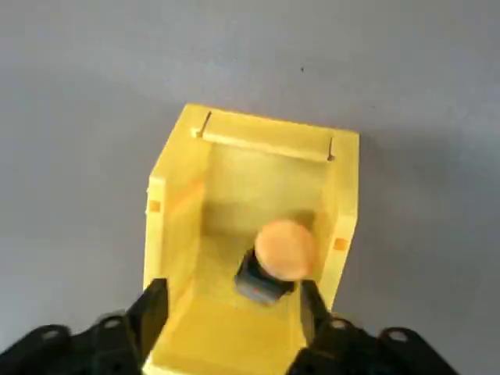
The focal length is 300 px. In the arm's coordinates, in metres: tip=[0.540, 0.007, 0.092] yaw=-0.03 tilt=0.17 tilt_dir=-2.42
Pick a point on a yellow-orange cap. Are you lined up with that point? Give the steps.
Yellow-orange cap: at (280, 254)
Spot straight below the gripper: (256, 230)
Gap right in the picture ≈ 0.022 m
Gap up in the picture ≈ 0.000 m
Picture right, in the arm's axes = (cos(yaw), sin(yaw)) = (cos(-0.03), sin(-0.03)) = (1.000, -0.030)
Picture up, in the arm's axes = (-sin(yaw), cos(yaw)) = (0.030, 1.000)
Move = gap right × picture right + gap up × picture up = 0.022 × (1.000, -0.030) + 0.000 × (0.030, 1.000) = (0.022, -0.001) m
Target = tip + move = (0.540, 0.007) + (0.022, -0.001) = (0.562, 0.006) m
Length of the move = √(0.022² + (-0.001)²) = 0.022 m
Lined up (within 0.02 m)? 0.022 ≥ 0.02, so no
